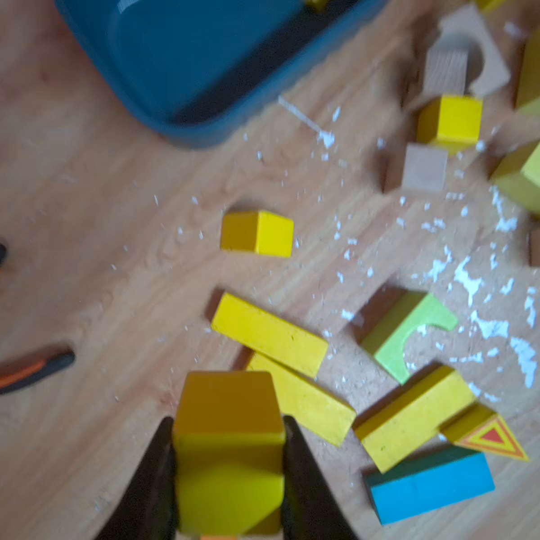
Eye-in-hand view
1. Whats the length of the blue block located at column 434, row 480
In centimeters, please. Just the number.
8.9
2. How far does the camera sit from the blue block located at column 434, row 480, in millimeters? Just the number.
231
